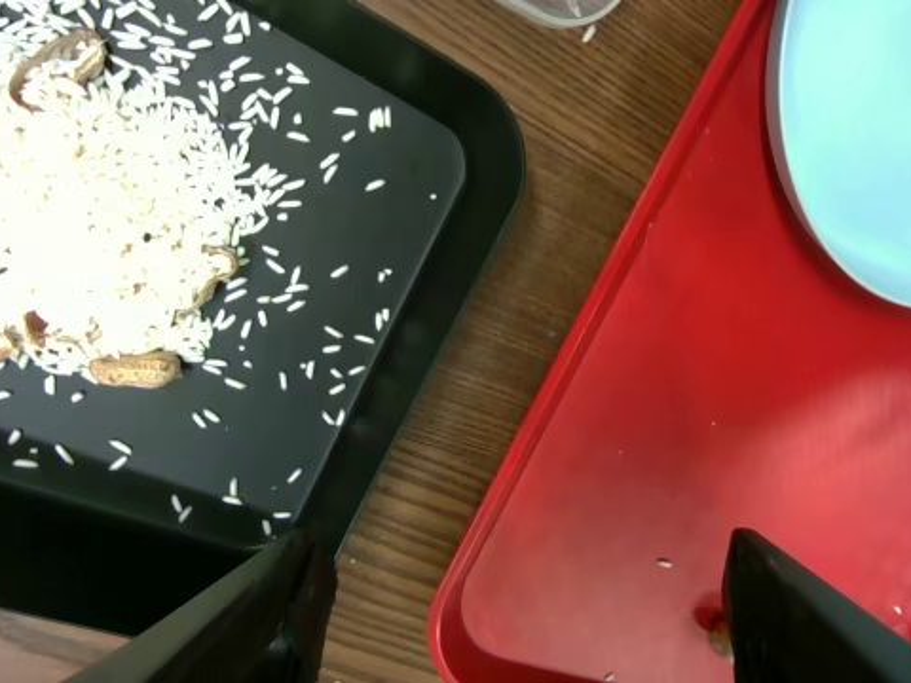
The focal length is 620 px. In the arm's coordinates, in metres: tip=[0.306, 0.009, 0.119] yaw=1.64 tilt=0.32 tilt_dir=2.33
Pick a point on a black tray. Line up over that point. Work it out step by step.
Black tray: pixel (48, 549)
Going straight down, the gripper lands at: (445, 370)
Gap right in the picture ≈ -0.122 m
Gap up in the picture ≈ -0.052 m
Picture right, in the arm's axes = (cos(yaw), sin(yaw)) = (cos(1.64), sin(1.64)) = (-0.069, 0.998)
Picture up, in the arm's axes = (-sin(yaw), cos(yaw)) = (-0.998, -0.069)
Move = gap right × picture right + gap up × picture up = -0.122 × (-0.069, 0.998) + (-0.052) × (-0.998, -0.069) = (0.060, -0.118) m
Goal = tip + move = (0.306, 0.009) + (0.060, -0.118) = (0.366, -0.109) m
Distance to move = √(0.060² + (-0.118)²) = 0.132 m
Lined up before the move (within 0.02 m)? 0.132 ≥ 0.02, so no
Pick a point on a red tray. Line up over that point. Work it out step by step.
Red tray: pixel (762, 401)
Going straight down, the gripper lands at: (445, 370)
Gap right in the picture ≈ 0.135 m
Gap up in the picture ≈ -0.031 m
Picture right, in the arm's axes = (cos(yaw), sin(yaw)) = (cos(1.64), sin(1.64)) = (-0.069, 0.998)
Picture up, in the arm's axes = (-sin(yaw), cos(yaw)) = (-0.998, -0.069)
Move = gap right × picture right + gap up × picture up = 0.135 × (-0.069, 0.998) + (-0.031) × (-0.998, -0.069) = (0.022, 0.137) m
Goal = tip + move = (0.306, 0.009) + (0.022, 0.137) = (0.328, 0.146) m
Distance to move = √(0.022² + 0.137²) = 0.139 m
Lined up before the move (within 0.02 m)? 0.139 ≥ 0.02, so no
